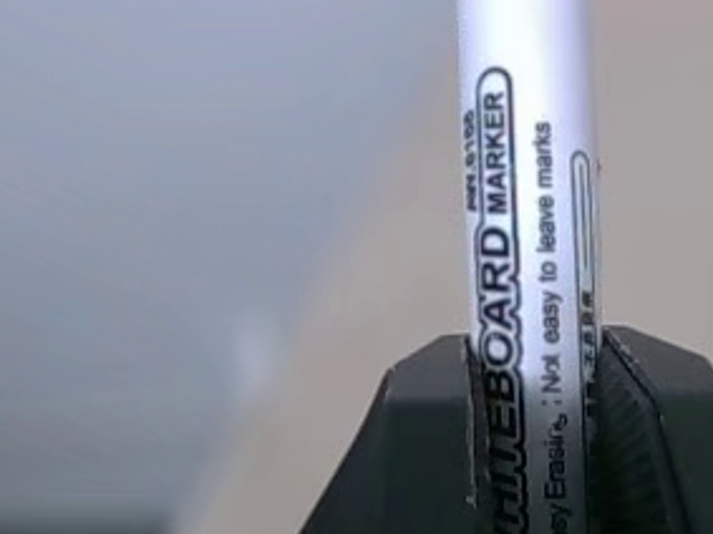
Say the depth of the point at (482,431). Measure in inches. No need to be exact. 3
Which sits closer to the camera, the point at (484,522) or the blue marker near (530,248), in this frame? point at (484,522)
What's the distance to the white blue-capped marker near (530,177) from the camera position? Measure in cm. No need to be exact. 9
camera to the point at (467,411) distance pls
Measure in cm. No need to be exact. 8
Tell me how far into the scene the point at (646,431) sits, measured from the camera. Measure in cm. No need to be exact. 7
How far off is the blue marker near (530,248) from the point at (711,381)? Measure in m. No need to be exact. 0.02
